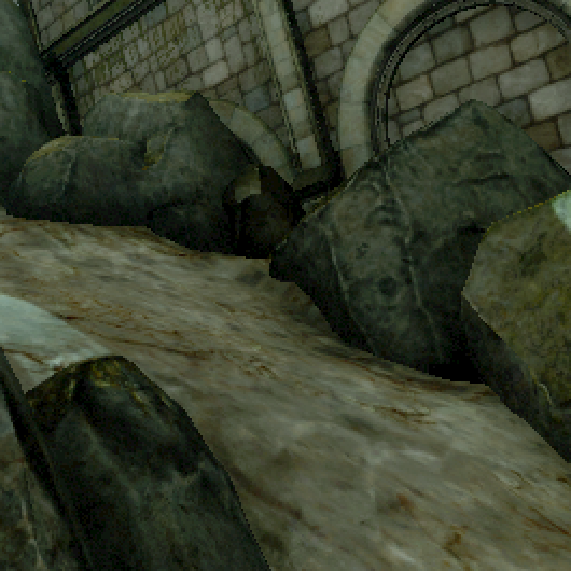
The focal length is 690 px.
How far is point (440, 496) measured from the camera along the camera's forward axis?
4125 millimetres

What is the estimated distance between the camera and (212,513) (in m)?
2.16

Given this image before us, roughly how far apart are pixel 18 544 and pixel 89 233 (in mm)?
7264

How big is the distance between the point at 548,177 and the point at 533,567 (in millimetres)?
5143

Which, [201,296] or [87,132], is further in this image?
[87,132]

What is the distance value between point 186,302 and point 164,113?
201 inches

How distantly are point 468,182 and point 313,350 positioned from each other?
98.4 inches

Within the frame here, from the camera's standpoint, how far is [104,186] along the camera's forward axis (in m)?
9.13

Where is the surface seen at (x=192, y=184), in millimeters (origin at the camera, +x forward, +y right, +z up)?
(10227, -1445, 1519)

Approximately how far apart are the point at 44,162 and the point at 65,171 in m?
0.35

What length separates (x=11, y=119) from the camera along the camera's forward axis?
10765 mm

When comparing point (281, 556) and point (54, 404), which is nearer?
point (54, 404)

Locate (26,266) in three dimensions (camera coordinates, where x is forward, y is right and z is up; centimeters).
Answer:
(662, -263, 20)

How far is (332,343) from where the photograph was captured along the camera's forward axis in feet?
23.5

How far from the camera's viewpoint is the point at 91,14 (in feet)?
43.2

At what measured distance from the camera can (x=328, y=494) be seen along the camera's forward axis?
3872 mm

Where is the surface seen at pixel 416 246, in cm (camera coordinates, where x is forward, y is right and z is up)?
(715, 123, 39)

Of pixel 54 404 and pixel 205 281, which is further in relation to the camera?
pixel 205 281

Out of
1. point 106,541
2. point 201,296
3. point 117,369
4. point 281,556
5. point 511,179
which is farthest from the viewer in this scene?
point 511,179

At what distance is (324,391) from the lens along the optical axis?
5.12 m

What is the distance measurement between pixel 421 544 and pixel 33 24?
48.2ft

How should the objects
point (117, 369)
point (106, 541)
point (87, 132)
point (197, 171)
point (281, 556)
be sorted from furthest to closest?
point (87, 132)
point (197, 171)
point (281, 556)
point (117, 369)
point (106, 541)

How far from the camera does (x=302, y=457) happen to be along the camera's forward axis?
411 centimetres
